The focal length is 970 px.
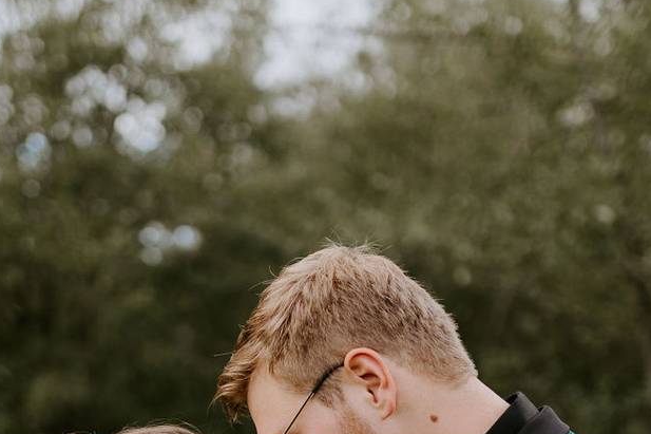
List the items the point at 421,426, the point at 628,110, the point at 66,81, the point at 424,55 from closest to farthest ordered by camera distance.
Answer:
the point at 421,426 < the point at 628,110 < the point at 424,55 < the point at 66,81

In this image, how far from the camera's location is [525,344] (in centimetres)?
1840

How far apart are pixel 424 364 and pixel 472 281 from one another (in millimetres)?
13243

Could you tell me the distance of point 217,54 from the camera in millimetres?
21129

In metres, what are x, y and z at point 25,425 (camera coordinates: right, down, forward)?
(-6.51, 4.52, 20.64)

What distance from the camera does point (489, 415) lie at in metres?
2.75

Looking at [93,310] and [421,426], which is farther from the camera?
[93,310]

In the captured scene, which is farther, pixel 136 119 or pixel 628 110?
pixel 136 119

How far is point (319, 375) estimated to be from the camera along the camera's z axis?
2.90m

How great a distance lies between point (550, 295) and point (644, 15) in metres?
5.81

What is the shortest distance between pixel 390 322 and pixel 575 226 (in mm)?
9099

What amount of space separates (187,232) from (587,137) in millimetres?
11749

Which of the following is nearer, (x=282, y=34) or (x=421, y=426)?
(x=421, y=426)

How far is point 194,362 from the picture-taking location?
72.0ft

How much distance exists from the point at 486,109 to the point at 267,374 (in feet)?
45.2

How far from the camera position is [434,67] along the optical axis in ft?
58.1

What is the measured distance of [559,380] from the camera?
16.3 meters

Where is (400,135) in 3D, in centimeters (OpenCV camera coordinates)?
(165, -179, 2146)

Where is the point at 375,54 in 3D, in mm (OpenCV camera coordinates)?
(1130, -3721, 22324)

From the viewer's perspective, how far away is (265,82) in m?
22.4

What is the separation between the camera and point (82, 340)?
21835 millimetres

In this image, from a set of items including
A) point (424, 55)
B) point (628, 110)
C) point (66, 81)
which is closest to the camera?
point (628, 110)

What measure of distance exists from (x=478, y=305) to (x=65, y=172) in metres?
8.93
